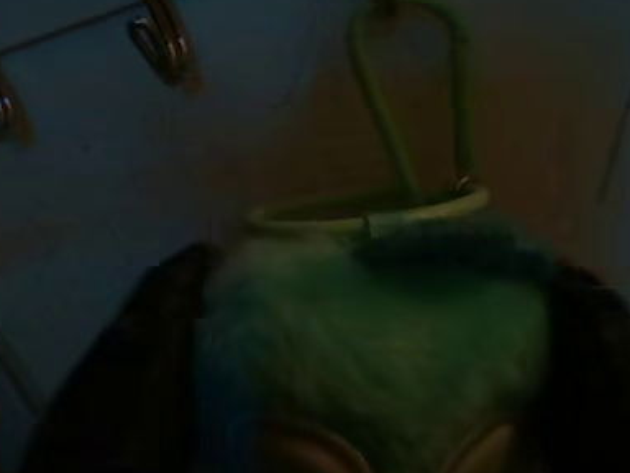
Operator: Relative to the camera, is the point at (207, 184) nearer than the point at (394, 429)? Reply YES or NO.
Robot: NO.
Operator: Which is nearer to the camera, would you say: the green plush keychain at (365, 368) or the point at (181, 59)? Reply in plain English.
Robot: The green plush keychain at (365, 368) is closer.
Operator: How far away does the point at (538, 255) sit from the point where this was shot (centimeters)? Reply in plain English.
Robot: Somewhere near 9.0 cm.
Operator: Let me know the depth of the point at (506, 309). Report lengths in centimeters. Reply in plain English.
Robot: I'd estimate 8.5 cm.
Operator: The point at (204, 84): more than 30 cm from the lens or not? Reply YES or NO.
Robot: NO.
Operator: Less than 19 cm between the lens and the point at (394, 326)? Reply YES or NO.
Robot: YES.
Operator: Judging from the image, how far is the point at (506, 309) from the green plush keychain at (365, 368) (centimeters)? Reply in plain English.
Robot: I'd say 2.0 cm.
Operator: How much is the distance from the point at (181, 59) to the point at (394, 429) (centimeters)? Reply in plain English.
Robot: My estimate is 7.3 cm.
